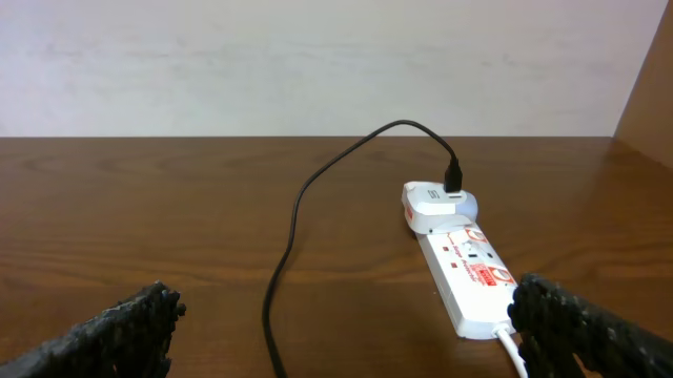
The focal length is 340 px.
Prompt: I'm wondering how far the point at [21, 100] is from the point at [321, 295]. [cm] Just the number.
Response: 61.8

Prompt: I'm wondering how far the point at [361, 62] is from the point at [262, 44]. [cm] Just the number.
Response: 16.0

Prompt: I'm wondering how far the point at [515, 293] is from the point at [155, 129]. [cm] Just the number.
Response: 63.7

